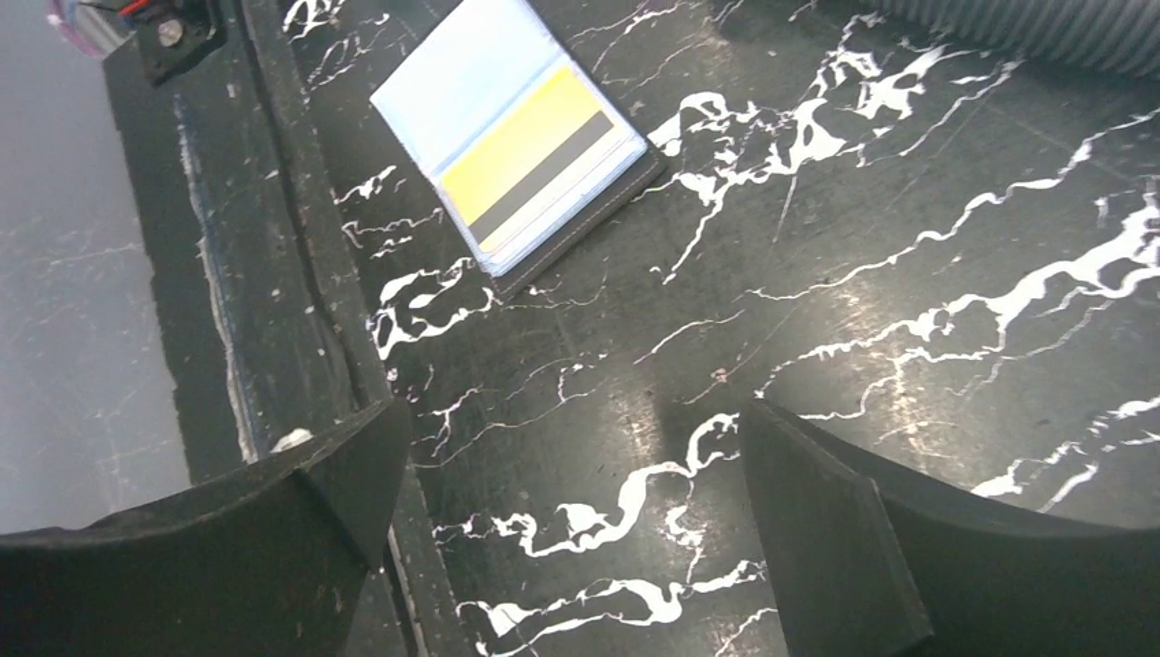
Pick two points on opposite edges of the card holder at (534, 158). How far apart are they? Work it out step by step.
Real size ≈ 9.5 cm
Opposite edges: (436, 191), (582, 71)
Size in the image = √((582 - 436)² + (191 - 71)²) = 189 px
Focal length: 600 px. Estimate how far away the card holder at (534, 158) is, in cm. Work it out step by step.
Depth = focal length · real size / size in the image = 600 · 9.5 / 189 = 30.2 cm
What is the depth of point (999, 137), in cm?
23.1
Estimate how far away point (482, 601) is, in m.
0.285
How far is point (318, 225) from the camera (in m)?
0.352
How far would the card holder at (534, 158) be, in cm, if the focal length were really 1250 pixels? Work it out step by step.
Depth = focal length · real size / size in the image = 1250 · 9.5 / 189 = 62.8 cm
